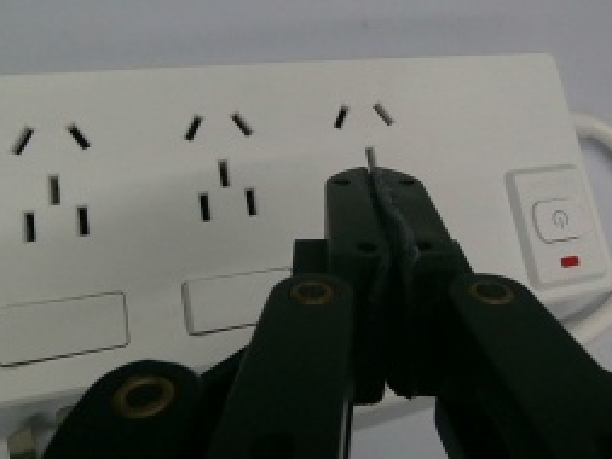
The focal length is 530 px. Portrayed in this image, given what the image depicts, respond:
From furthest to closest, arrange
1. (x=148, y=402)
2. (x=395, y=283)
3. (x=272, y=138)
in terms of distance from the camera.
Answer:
(x=272, y=138) > (x=395, y=283) > (x=148, y=402)

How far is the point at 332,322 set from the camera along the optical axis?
0.07 m

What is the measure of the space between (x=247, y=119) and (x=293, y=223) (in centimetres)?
3.4

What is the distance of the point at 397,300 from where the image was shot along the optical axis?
0.268 ft

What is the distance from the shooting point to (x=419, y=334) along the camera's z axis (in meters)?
0.08

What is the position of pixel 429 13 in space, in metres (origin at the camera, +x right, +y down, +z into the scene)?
(0.049, -0.086, 0.202)

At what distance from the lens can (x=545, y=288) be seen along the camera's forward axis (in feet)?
0.53

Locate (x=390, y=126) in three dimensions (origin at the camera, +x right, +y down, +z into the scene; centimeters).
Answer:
(2.7, -3.2, 16.2)

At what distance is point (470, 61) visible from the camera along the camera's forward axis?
0.17m

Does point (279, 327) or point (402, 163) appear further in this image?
point (402, 163)

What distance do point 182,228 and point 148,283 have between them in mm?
17

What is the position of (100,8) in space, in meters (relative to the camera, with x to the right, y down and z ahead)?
(-0.070, -0.075, 0.178)

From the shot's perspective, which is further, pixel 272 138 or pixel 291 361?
pixel 272 138

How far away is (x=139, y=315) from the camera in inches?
5.41

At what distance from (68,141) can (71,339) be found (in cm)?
5.2

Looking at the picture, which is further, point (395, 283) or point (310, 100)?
point (310, 100)

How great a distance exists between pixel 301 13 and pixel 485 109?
0.252ft

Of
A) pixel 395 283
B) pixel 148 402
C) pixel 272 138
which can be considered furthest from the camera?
pixel 272 138

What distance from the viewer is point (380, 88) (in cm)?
16.4

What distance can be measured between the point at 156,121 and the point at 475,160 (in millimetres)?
98

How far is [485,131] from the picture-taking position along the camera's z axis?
0.549ft

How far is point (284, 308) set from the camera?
0.07 m

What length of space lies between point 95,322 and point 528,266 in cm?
12.5
